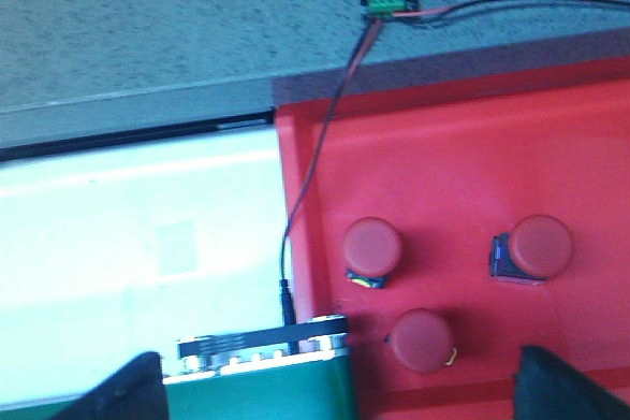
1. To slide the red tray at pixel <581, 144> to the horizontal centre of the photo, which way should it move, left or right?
left
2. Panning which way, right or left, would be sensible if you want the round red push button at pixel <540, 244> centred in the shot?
right
